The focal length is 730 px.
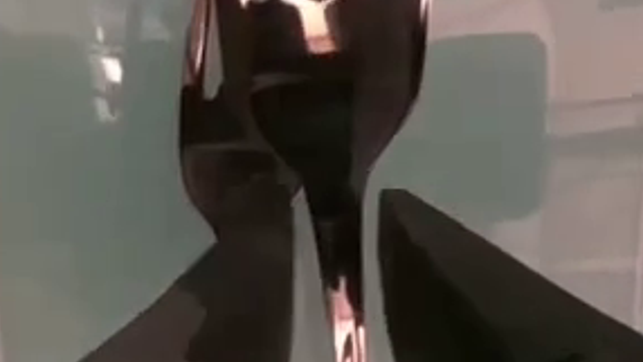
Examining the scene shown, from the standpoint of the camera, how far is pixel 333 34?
3.56 inches

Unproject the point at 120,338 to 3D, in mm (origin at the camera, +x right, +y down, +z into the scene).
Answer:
(-18, 14, 65)

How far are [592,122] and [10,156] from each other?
100mm

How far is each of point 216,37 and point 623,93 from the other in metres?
0.075

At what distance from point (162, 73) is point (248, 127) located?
30 millimetres

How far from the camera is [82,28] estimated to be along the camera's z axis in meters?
0.115

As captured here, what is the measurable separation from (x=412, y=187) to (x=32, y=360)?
0.244ft

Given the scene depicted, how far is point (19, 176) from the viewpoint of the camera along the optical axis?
121 mm

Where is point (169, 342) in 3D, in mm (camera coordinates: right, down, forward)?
(-13, 14, 64)

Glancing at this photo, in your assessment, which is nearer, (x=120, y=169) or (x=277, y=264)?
(x=277, y=264)

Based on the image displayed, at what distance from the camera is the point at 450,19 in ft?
0.397

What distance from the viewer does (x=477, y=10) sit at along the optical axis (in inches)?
4.78

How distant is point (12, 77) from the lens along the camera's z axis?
0.116 m

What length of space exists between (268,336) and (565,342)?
0.086ft

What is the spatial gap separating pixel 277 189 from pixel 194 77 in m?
0.019

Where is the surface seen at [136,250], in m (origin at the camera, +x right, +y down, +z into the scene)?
(-0.032, 0.012, 0.128)

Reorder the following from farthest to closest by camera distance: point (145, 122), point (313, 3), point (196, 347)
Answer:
point (145, 122)
point (313, 3)
point (196, 347)

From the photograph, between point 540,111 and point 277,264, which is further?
point 540,111

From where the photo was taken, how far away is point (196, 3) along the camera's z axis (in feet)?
0.320

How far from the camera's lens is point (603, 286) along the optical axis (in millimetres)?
140

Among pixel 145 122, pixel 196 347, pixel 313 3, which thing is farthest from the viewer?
pixel 145 122

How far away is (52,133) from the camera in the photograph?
0.120m

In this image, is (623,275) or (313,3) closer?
(313,3)
